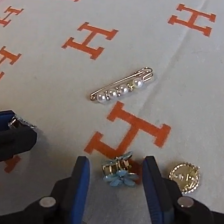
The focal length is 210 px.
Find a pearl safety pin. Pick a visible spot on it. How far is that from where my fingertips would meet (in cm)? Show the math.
Where the fingertips would meet: at (117, 165), depth ~ 12.9 cm
Pearl safety pin: at (123, 89), depth ~ 15.9 cm
Forward = object depth - fingertip depth = 15.9 - 12.9 = 3.0 cm
Right of the fingertips ~ 0.5 cm
Down from the fingertips ~ -5.0 cm
Total distance = sqrt(forward**2 + right**2 + down**2) = sqrt(3.0**2 + 0.5**2 + (-5.0)**2) = 5.9 cm
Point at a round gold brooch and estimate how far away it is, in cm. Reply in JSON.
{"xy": [185, 177], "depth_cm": 11.9}
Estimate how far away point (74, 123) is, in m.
0.155
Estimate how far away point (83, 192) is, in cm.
9.7
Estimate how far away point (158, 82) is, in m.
0.162
